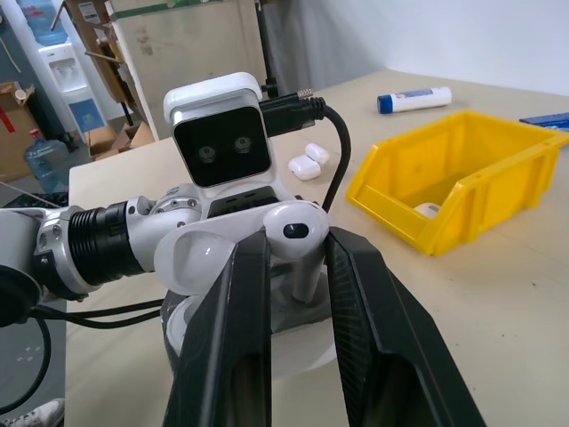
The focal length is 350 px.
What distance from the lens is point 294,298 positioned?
12.0cm

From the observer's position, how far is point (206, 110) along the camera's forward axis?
0.154 meters

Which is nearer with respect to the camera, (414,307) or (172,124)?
(414,307)

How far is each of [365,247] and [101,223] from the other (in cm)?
20.7

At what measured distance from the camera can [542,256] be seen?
299mm

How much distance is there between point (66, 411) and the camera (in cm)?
25.1

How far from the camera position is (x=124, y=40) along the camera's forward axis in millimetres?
948

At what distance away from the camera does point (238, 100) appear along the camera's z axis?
6.14 inches

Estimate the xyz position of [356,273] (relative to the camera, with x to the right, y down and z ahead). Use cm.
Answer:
(1.6, 1.2, 7.1)

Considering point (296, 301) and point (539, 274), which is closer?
point (296, 301)

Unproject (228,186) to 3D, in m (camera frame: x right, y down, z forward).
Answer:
(-0.025, -0.012, 0.174)

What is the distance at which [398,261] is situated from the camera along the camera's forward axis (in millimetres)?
320

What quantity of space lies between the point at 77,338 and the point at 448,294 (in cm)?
31.6

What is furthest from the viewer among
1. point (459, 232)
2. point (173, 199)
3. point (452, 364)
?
point (459, 232)

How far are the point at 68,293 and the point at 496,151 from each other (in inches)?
16.97

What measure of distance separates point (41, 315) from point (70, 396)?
2.65 inches

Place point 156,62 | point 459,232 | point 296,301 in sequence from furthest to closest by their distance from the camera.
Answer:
point 156,62, point 459,232, point 296,301

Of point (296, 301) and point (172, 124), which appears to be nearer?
point (296, 301)

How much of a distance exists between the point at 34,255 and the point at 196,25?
0.975 meters

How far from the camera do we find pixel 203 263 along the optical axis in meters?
0.131

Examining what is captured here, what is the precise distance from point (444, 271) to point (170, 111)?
258 millimetres

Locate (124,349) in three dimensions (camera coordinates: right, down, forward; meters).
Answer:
(-0.127, 0.114, 0.289)

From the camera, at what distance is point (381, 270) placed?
7.2 cm
